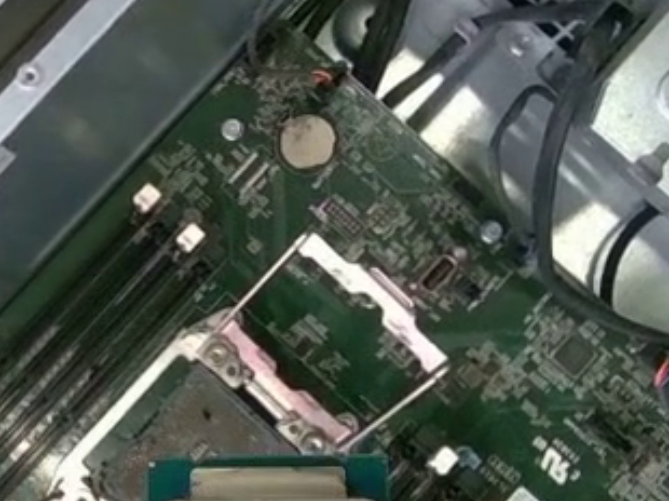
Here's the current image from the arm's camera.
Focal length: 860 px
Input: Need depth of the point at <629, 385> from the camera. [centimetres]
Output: 32.2 centimetres
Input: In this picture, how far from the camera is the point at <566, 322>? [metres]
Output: 0.321 metres
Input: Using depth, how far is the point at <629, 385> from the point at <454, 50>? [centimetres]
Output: 14.0 centimetres
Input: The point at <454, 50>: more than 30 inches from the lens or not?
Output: nope
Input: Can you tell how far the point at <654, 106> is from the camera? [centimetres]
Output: 24.3 centimetres
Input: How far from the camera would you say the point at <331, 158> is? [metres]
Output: 0.315 metres
